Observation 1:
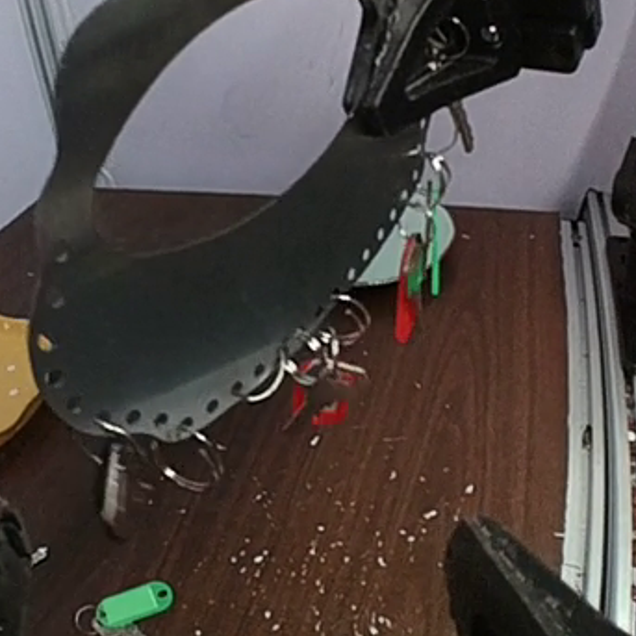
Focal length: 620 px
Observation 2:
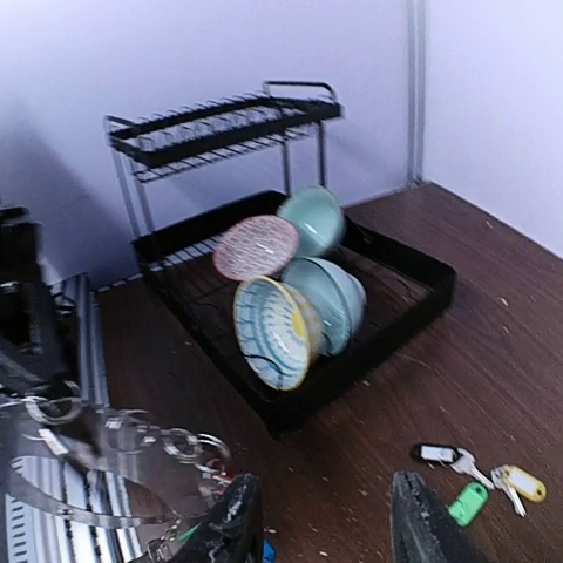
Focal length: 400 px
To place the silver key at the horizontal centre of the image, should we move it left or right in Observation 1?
right
